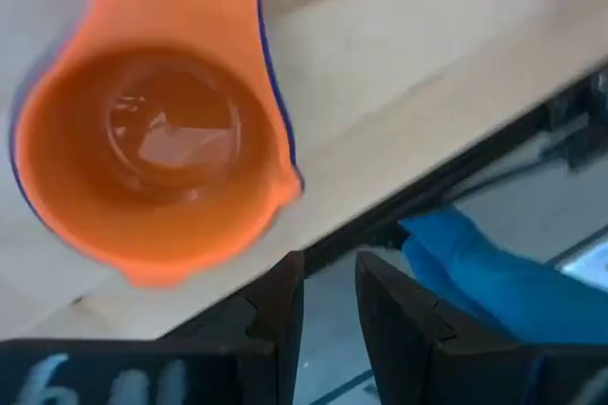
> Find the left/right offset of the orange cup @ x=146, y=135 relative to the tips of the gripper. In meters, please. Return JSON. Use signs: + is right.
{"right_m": -0.077}
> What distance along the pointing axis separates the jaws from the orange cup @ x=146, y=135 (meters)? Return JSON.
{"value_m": 0.062}
